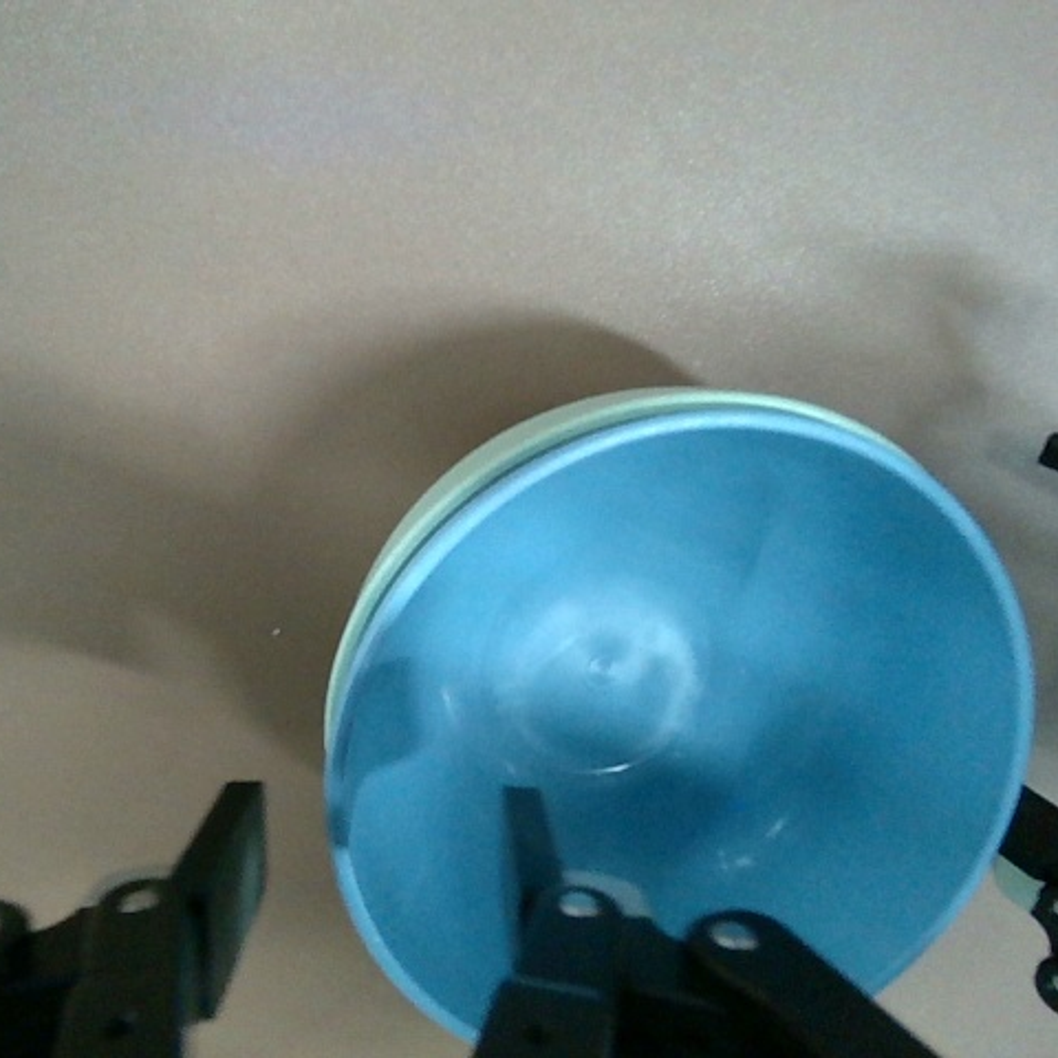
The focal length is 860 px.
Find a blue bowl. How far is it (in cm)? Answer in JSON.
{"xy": [693, 706], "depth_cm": 20.7}
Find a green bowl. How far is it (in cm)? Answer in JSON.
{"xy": [605, 415], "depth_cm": 13.5}
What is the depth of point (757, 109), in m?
0.175
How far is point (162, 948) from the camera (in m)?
0.102
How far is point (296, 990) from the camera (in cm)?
26.3
